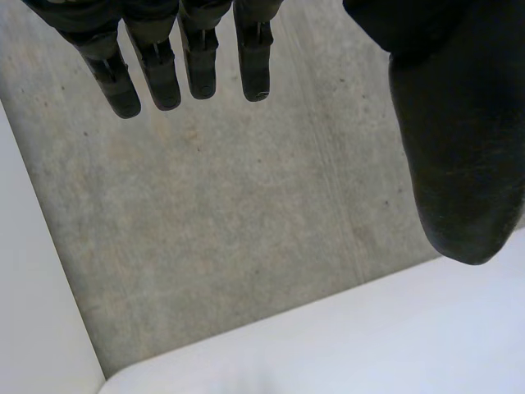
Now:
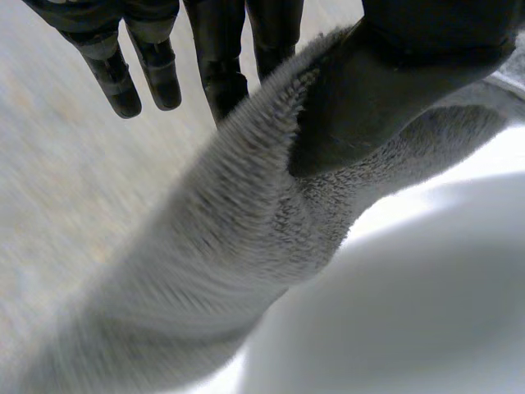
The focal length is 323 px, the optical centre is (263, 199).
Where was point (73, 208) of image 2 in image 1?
[187, 223]
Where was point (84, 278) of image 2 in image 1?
[187, 284]
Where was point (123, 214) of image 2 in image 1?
[226, 234]
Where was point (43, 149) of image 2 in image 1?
[171, 171]
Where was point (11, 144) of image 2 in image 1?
[149, 165]
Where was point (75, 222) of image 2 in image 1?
[187, 236]
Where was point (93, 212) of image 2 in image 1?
[202, 228]
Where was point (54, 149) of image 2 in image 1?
[179, 171]
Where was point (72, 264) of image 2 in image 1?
[180, 270]
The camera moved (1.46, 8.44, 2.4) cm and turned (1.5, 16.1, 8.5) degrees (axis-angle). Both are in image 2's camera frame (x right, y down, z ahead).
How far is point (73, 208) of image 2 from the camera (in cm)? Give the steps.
Match in image 1: (187, 223)
Lens distortion: small
Corrected for the turn = (187, 223) rotated by (-1.5, -16.1, -8.5) degrees = (87, 254)
Parallax in y = 254 - 208 = 46 px
Pixels from centre = 254 - 199 = 55 px
Depth = (focal length * move down - pixels from centre * move ahead) / parallax = (323 * 8.44 - 55 * 2.4) / 46 = (2726.12 - 132) / 46 = 2594.12 / 46 = 56.4 cm
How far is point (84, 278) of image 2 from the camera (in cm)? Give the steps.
Match in image 1: (187, 284)
Lens distortion: small
Corrected for the turn = (187, 284) rotated by (-1.5, -16.1, -8.5) degrees = (97, 322)
Parallax in y = 322 - 278 = 44 px
Pixels from centre = 322 - 199 = 123 px
Depth = (focal length * move down - pixels from centre * move ahead) / parallax = (323 * 8.44 - 123 * 2.4) / 44 = (2726.12 - 295.2) / 44 = 2430.92 / 44 = 55.2 cm
